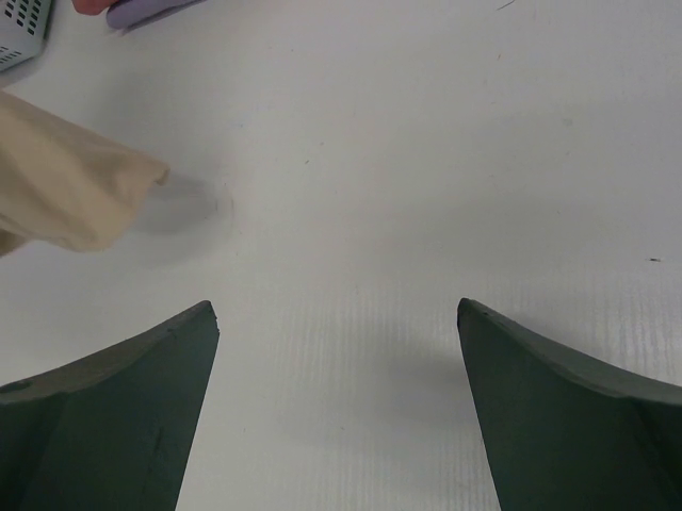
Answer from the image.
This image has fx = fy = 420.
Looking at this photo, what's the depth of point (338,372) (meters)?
0.256 meters.
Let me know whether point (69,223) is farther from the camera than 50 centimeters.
No.
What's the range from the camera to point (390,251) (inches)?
10.1 inches.
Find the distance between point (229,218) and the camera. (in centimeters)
33.2 centimeters.
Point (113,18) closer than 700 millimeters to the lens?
Yes.
